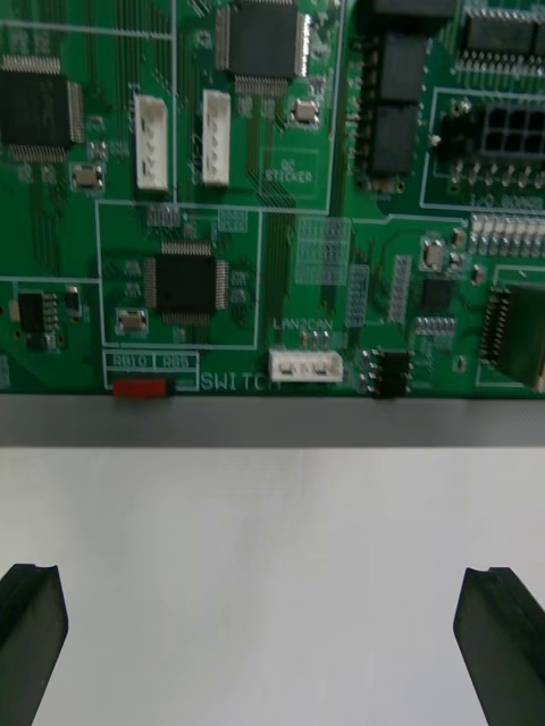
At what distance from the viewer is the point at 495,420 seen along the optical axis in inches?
3.45

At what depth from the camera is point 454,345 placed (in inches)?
3.26

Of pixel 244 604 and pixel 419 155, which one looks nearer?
pixel 419 155

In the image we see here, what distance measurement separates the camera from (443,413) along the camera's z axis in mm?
86

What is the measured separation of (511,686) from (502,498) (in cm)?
19.6

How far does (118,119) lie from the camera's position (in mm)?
68

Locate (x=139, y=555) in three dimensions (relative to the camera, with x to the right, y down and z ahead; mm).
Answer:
(-69, 105, 242)

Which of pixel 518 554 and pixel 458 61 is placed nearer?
pixel 458 61

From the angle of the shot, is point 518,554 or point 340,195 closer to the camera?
point 340,195

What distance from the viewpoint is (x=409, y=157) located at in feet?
0.226

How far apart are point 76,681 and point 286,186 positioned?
308 mm

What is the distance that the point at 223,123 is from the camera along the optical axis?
67 mm

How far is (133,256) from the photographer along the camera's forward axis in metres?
0.073

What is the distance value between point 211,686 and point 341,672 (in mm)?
80

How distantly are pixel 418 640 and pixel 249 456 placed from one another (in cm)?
16.4

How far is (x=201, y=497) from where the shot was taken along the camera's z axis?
0.775 feet

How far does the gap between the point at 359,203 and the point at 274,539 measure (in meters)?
0.212

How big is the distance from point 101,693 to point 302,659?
0.399 feet

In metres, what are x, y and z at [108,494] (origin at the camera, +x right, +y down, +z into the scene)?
(-0.082, 0.068, 0.232)

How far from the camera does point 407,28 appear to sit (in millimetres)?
64

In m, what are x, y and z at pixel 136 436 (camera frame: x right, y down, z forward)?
(-0.024, 0.013, 0.082)
